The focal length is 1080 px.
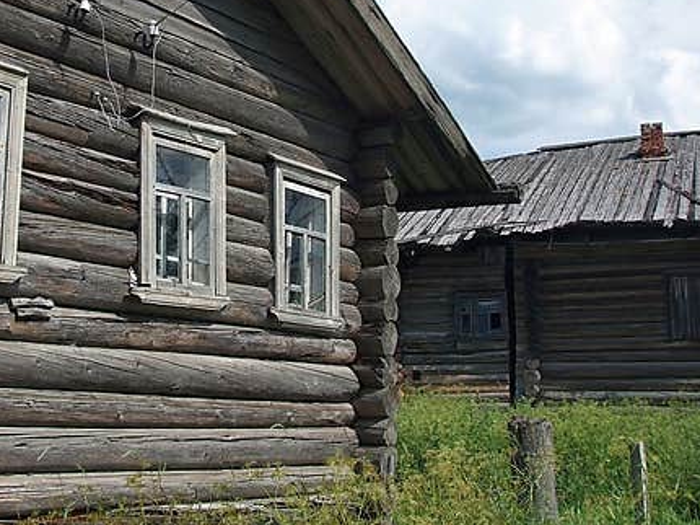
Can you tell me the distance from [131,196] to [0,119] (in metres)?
1.24

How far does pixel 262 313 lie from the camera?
889 cm

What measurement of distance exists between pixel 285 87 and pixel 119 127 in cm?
220

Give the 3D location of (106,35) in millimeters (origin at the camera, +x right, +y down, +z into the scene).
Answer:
(-1760, -1646, 7629)

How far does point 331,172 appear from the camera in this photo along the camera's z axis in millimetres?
9963

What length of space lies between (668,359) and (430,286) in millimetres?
4806

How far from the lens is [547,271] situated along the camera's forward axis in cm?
2230

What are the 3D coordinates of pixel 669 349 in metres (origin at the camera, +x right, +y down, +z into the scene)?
(6.01, 1.62, 21.40)

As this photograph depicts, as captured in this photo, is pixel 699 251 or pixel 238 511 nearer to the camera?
pixel 238 511

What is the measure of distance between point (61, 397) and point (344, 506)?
2.00 metres

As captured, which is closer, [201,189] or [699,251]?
[201,189]

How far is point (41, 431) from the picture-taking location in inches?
267

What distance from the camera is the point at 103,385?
726 cm

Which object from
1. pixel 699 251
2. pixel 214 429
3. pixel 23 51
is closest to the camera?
pixel 23 51

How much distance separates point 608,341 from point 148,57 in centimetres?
1548

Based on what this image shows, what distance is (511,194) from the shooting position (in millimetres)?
11585

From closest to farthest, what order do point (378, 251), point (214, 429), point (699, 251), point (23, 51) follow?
point (23, 51)
point (214, 429)
point (378, 251)
point (699, 251)

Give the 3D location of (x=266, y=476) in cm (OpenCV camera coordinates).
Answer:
(-67, 168, 856)

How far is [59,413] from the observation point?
22.7 ft

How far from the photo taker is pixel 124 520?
6.66 m

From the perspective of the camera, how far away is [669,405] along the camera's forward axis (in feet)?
68.1

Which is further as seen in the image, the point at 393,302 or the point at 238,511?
the point at 393,302

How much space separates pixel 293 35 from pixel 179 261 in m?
2.65
